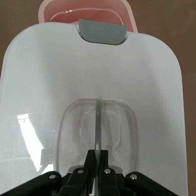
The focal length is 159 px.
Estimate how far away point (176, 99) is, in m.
0.21
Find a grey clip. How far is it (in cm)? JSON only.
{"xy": [102, 32], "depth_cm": 20.6}
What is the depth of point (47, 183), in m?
0.10
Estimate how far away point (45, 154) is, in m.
0.17
